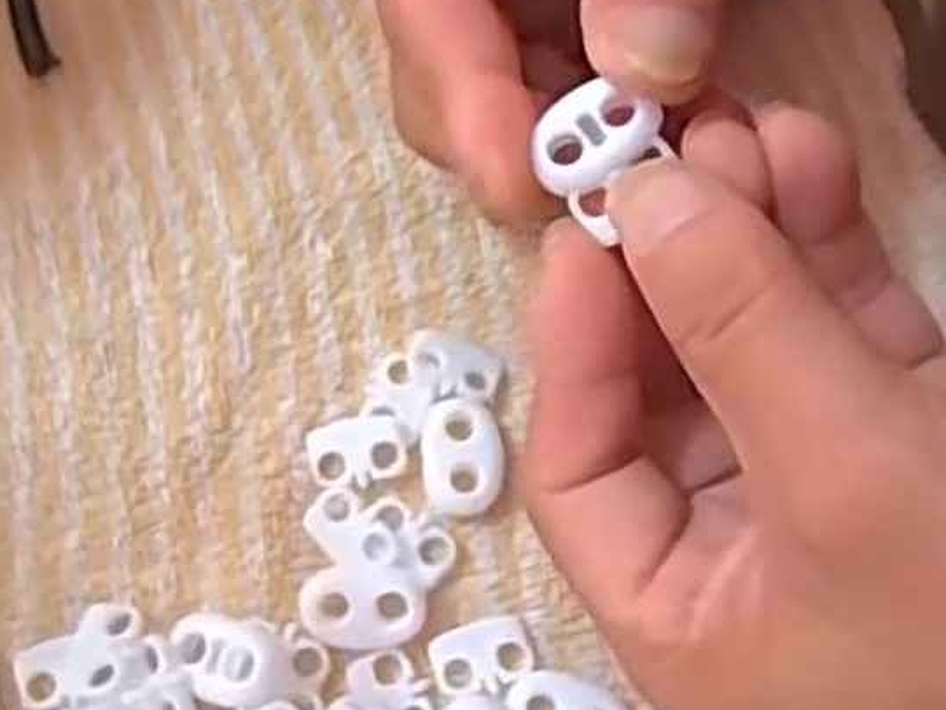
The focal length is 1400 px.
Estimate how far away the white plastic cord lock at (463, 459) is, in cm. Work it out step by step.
Edge pixels: (462, 398), (462, 520)
True size ≈ 2.3 cm
Apparent size = 520 - 398 = 122 px
Distance from the camera = focal length × true size / apparent size = 1400 × 2.3 / 122 = 26.4 cm
